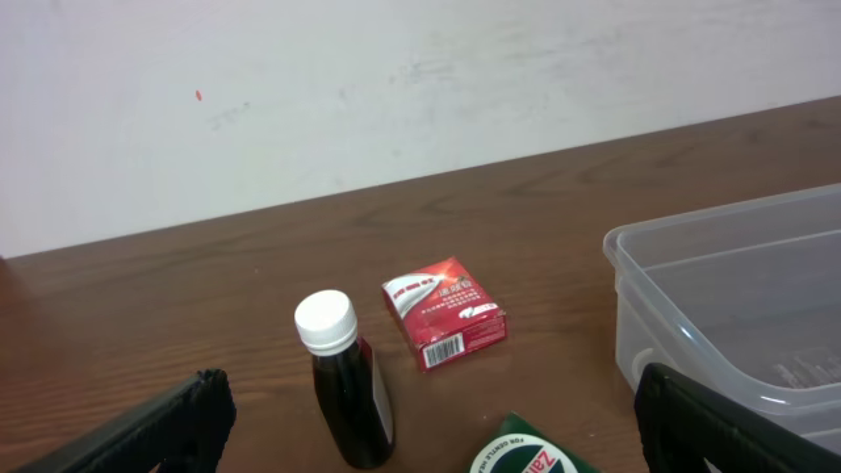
Q: Say the container near <728, 270> is blown rightward. Does it drift toward the edge or the middle of the image?
A: the edge
Q: Cropping away the lower part of the picture bit by bit, which of the bottle near <351, 394> or the white cap near <325, 315> is the last to remain?
A: the white cap
